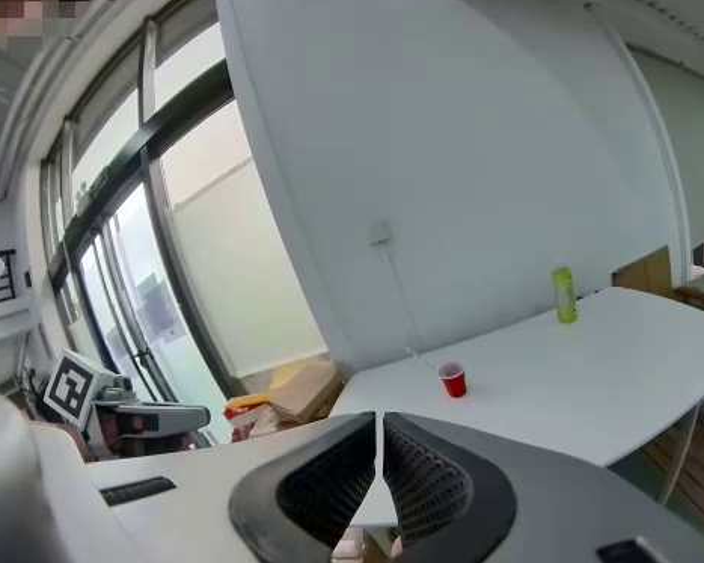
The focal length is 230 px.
Which is nearer to us in this shot, the surface at (x=183, y=196) or the surface at (x=383, y=116)?
a: the surface at (x=183, y=196) b: the surface at (x=383, y=116)
=> b
Which is nearer to us in this shot, the surface at (x=520, y=284) or the surface at (x=199, y=180)?
a: the surface at (x=520, y=284) b: the surface at (x=199, y=180)
=> a
Which is nearer to us in this shot, the surface at (x=276, y=302) or the surface at (x=350, y=236)?
a: the surface at (x=276, y=302) b: the surface at (x=350, y=236)
=> b
For this image, determine the depth of the surface at (x=232, y=145).
a: 1.9 ft b: 4.1 ft
=> b
